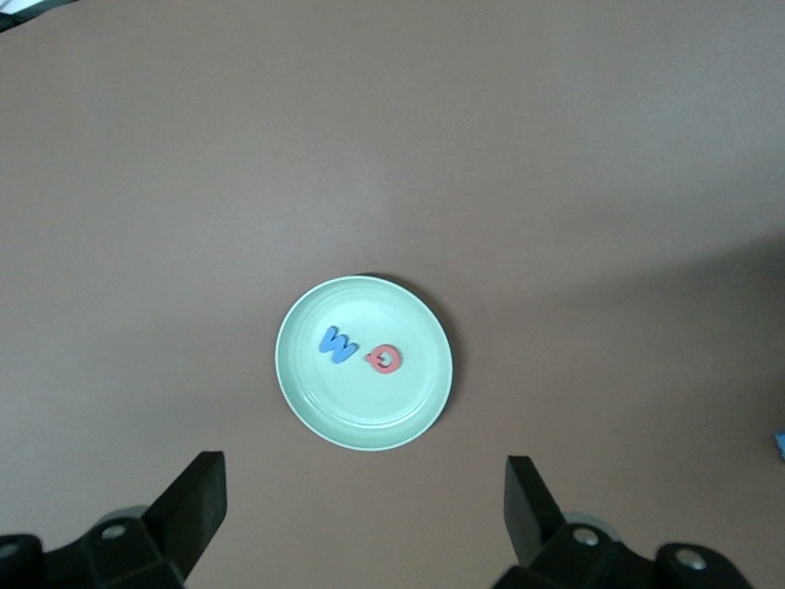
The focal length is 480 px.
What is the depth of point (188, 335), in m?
0.585
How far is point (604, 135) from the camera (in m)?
0.464
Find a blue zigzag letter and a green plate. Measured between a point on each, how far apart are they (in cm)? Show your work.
Blue zigzag letter: pixel (334, 342), depth ≈ 54.1 cm
Green plate: pixel (363, 401), depth ≈ 55.0 cm
Difference across the image ≈ 7.6 cm
Depth difference = 55.0 − 54.1 = 0.9 cm
Distance = √(difference across the image² + depth difference²) = √(7.6² + 0.9²) = 7.7 cm
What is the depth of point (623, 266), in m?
0.481
